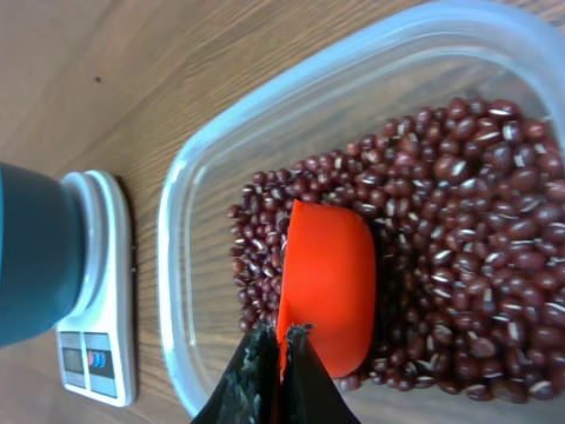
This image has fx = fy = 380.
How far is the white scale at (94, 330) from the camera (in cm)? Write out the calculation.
Physical span ≈ 21.4 cm
Edges: (91, 171), (97, 399)
Span in pixels = √((97 - 91)² + (399 - 171)²) = 228 px
Depth = focal length × physical span / span in pixels = 380 × 21.4 / 228 = 35.7 cm
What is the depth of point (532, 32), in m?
0.075
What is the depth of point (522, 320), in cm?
10.6
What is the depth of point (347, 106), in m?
0.126
